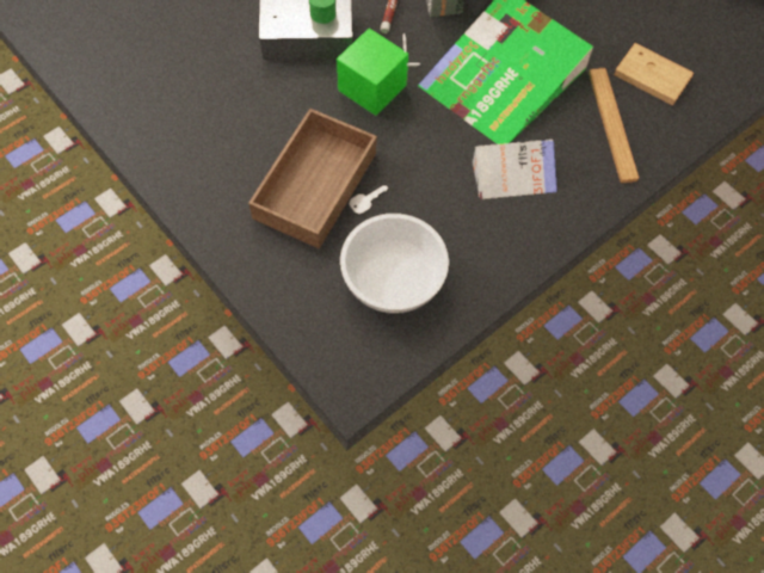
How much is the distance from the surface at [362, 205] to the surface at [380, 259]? 7 centimeters
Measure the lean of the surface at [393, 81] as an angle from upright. 0°
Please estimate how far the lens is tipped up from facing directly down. 26°
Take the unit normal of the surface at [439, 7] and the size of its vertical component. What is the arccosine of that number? 90°
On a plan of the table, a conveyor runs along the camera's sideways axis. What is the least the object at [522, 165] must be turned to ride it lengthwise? 7°
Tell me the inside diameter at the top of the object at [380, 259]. 10 centimeters
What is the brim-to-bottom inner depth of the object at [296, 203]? 3 centimeters
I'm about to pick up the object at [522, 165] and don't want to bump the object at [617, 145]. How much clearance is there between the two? 7 centimeters
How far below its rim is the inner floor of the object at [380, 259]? 3 centimeters
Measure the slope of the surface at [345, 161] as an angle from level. 0°
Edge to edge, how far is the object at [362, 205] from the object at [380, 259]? 3 centimeters
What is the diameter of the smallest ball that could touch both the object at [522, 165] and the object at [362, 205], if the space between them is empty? 9 centimeters
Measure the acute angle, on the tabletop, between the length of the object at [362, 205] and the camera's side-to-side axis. 36°
